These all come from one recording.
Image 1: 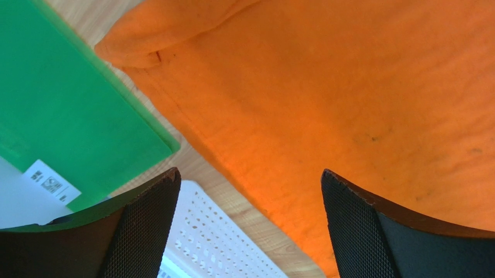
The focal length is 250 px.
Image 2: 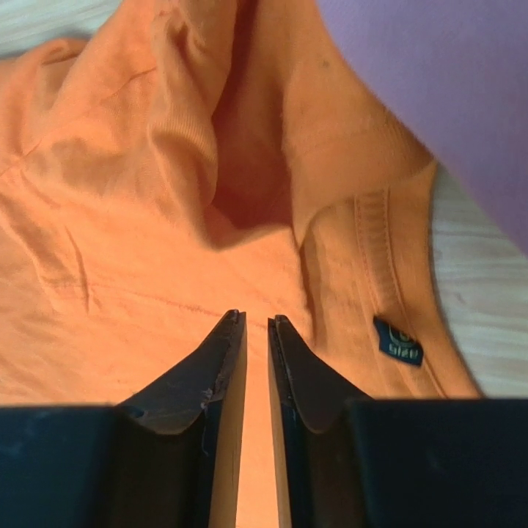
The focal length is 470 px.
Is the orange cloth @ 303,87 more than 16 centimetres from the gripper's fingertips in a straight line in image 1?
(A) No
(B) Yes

A

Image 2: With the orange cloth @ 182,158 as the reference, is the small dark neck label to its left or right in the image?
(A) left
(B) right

B

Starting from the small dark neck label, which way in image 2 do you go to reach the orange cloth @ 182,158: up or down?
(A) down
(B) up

B

